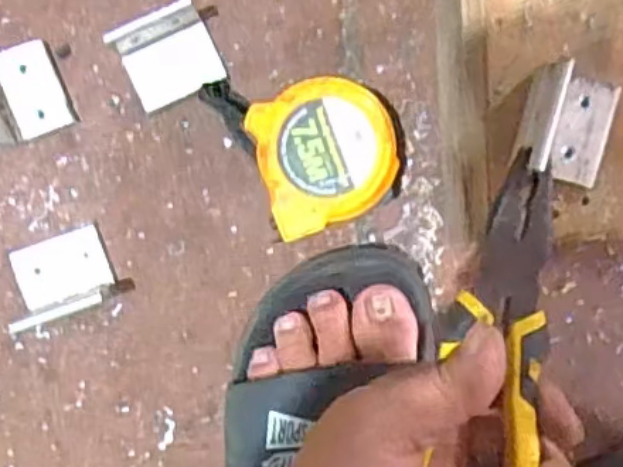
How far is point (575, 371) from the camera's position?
1.427ft

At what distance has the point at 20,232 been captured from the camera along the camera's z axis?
422mm

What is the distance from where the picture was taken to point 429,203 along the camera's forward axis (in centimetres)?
42.8

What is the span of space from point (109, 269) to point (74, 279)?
1.8 cm

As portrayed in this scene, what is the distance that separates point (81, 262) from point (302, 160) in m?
0.13

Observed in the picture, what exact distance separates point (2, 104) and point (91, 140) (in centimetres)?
4.7

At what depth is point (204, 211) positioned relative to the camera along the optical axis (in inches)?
16.80

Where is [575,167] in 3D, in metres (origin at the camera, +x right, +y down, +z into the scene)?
(0.115, -0.029, 0.342)

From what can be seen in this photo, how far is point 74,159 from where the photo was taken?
16.62 inches

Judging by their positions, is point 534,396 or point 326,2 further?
point 326,2

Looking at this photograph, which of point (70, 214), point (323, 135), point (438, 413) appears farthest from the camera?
point (70, 214)

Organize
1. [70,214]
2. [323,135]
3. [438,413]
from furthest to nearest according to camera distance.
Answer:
[70,214]
[323,135]
[438,413]

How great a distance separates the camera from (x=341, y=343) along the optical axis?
39.9 centimetres

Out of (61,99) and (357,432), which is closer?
(357,432)

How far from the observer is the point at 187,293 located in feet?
1.41

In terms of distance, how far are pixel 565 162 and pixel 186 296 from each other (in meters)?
0.21

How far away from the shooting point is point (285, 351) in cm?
40.1

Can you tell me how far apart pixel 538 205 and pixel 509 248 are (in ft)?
0.07

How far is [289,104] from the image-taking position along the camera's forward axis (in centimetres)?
38.3

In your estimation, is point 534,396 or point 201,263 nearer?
point 534,396

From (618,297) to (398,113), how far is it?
6.24 inches

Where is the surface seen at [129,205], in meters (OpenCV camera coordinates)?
(-0.096, -0.015, 0.424)

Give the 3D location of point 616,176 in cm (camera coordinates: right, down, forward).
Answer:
(13.6, -2.5, 34.9)
